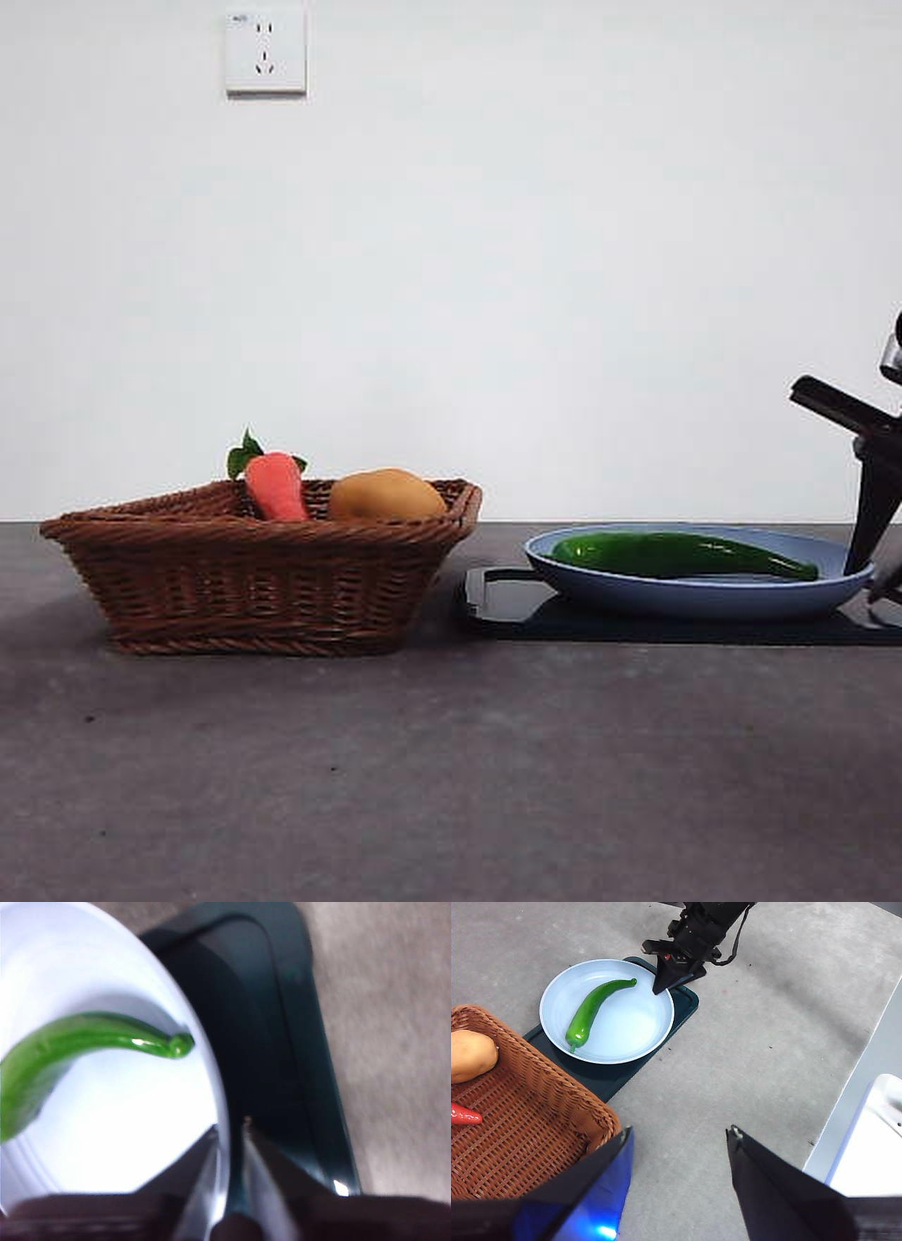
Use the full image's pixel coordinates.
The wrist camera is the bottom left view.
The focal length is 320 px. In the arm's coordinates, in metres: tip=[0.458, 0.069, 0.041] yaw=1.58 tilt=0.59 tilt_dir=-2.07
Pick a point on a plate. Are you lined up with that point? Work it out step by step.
Plate: pixel (106, 1135)
Where the gripper would land: (233, 1146)
Gap right in the picture ≈ -0.090 m
Gap up in the picture ≈ -0.015 m (as if seen from straight overhead; perspective puts the point's pixel above the landing spot)
Picture right, in the arm's axes = (cos(yaw), sin(yaw)) = (cos(1.58), sin(1.58)) = (-0.009, 1.000)
Picture up, in the arm's axes = (-sin(yaw), cos(yaw)) = (-1.000, -0.009)
Move = gap right * picture right + gap up * picture up = -0.090 * (-0.009, 1.000) + (-0.015) * (-1.000, -0.009) = (0.016, -0.090) m
Goal = tip + move = (0.458, 0.069) + (0.016, -0.090) = (0.474, -0.021) m
Length of the move = sqrt(0.016^2 + (-0.090)^2) = 0.091 m
Lined up (within 0.02 m)? 0.091 >= 0.02, so no
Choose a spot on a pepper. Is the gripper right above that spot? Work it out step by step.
Pepper: pixel (78, 1042)
Where the gripper would land: (233, 1146)
Gap right in the picture ≈ -0.075 m
Gap up in the picture ≈ 0.039 m
Picture right, in the arm's axes = (cos(yaw), sin(yaw)) = (cos(1.58), sin(1.58)) = (-0.009, 1.000)
Picture up, in the arm's axes = (-sin(yaw), cos(yaw)) = (-1.000, -0.009)
Move = gap right * picture right + gap up * picture up = -0.075 * (-0.009, 1.000) + 0.039 * (-1.000, -0.009) = (-0.038, -0.075) m
Goal = tip + move = (0.458, 0.069) + (-0.038, -0.075) = (0.420, -0.006) m
Length of the move = sqrt((-0.038)^2 + (-0.075)^2) = 0.084 m
Lined up (within 0.02 m)? 0.084 >= 0.02, so no
